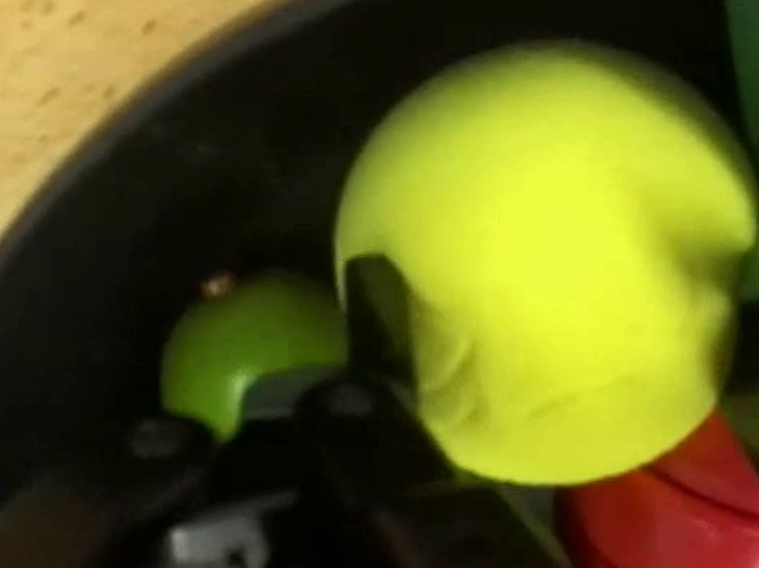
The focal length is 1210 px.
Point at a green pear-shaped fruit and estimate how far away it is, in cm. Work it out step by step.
Position in the image: (549, 196)
Endpoints: (462, 63), (670, 447)
Size in pixels = √((670 - 462)² + (447 - 63)²) = 437 px
Actual size ≈ 5.9 cm
Distance from the camera = focal length × actual size / size in pixels = 1210 × 5.9 / 437 = 16.3 cm
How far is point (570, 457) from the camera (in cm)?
16.0
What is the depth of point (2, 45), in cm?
17.7
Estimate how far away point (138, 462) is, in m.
0.113
